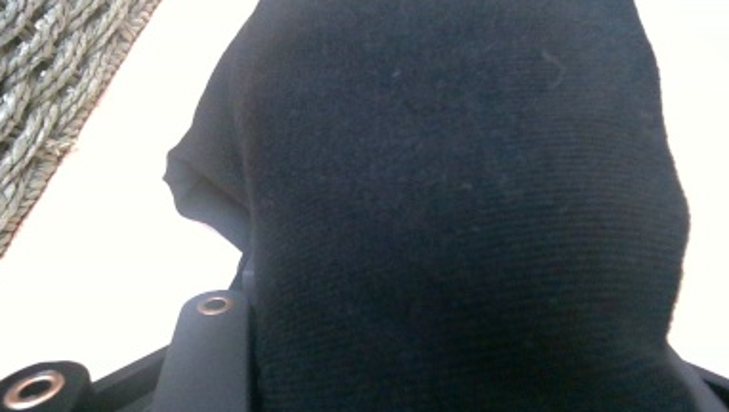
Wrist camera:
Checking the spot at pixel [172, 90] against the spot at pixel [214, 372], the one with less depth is the spot at pixel [214, 372].
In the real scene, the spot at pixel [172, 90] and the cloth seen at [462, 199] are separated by 13.0 centimetres, point to point.
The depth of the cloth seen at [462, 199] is 5.9 centimetres.
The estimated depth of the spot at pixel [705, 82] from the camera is 15.7 centimetres.
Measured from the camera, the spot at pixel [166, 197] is 13.4 centimetres away.
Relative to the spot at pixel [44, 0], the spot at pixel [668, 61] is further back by 4.2 centimetres.
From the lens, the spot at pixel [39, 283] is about 12.3 centimetres away.
